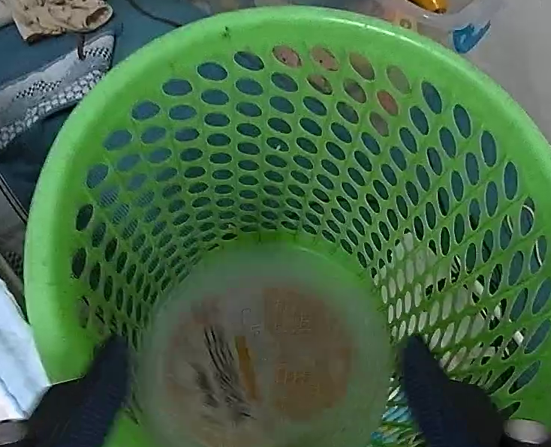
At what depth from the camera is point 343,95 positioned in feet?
0.954

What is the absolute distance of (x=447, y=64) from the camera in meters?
0.244

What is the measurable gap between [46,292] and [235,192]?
21.4cm

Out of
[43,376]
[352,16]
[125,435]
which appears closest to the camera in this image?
[125,435]

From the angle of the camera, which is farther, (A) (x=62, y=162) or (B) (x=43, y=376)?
(A) (x=62, y=162)

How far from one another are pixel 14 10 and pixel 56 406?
35.15 inches

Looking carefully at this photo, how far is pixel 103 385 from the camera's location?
92 mm

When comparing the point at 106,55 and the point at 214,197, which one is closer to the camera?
the point at 214,197

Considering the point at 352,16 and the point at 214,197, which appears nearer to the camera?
the point at 352,16

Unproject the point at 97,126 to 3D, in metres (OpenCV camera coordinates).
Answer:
(-0.085, -0.047, 0.208)

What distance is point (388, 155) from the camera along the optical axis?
31.7 cm

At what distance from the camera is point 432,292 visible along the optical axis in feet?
1.082

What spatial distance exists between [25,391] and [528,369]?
231mm

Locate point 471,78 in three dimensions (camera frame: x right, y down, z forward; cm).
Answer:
(11.3, -8.3, 23.9)

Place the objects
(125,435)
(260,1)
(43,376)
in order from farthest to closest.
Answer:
(260,1) → (43,376) → (125,435)

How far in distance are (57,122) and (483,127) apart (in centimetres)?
58.3

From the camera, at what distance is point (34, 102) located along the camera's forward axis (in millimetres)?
638

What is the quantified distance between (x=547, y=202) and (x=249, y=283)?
10.63 inches

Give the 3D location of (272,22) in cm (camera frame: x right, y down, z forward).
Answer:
(-0.1, -11.4, 24.6)

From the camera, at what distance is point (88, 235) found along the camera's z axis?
211 millimetres

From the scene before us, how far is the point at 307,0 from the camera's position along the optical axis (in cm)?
58.1

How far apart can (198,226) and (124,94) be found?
0.166 m

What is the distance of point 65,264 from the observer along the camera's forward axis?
18.1cm
